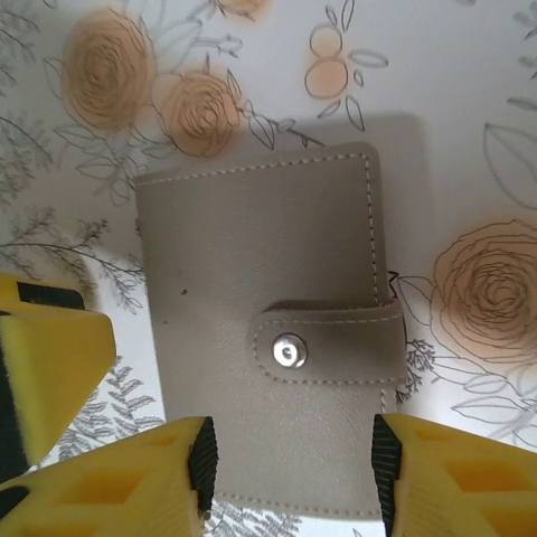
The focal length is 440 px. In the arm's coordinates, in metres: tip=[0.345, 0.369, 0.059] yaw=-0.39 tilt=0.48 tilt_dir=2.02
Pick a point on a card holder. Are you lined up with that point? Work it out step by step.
Card holder: at (264, 280)
Spot straight below the gripper: (332, 385)
Gap right in the picture ≈ -0.019 m
Gap up in the picture ≈ 0.029 m
Picture right, in the arm's axes = (cos(yaw), sin(yaw)) = (cos(-0.39), sin(-0.39)) = (0.925, -0.380)
Picture up, in the arm's axes = (-sin(yaw), cos(yaw)) = (0.380, 0.925)
Move = gap right * picture right + gap up * picture up = -0.019 * (0.925, -0.380) + 0.029 * (0.380, 0.925) = (-0.007, 0.034) m
New position = tip + move = (0.345, 0.369) + (-0.007, 0.034) = (0.338, 0.403) m
Length of the move = sqrt((-0.007)^2 + 0.034^2) = 0.035 m
Lined up (within 0.02 m)? 0.035 >= 0.02, so no
